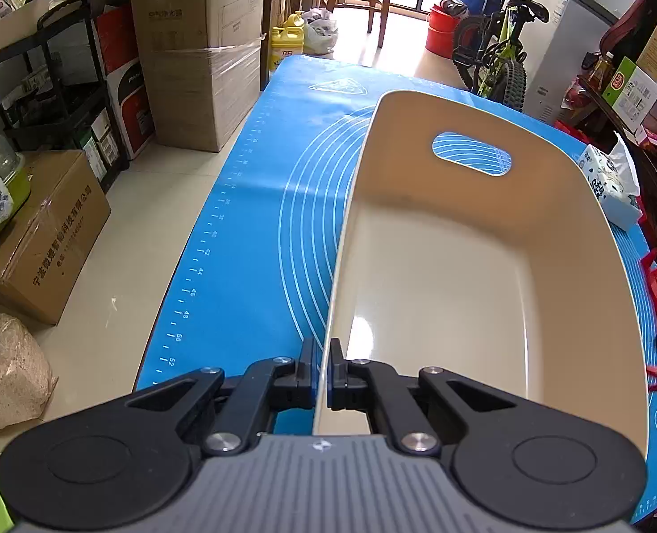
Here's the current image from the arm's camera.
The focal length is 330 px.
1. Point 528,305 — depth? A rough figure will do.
approximately 28 cm
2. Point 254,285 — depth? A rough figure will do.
approximately 26 cm
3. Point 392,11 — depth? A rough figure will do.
approximately 234 cm
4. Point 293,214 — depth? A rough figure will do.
approximately 31 cm
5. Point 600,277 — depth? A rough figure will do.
approximately 20 cm
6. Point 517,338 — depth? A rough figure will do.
approximately 26 cm
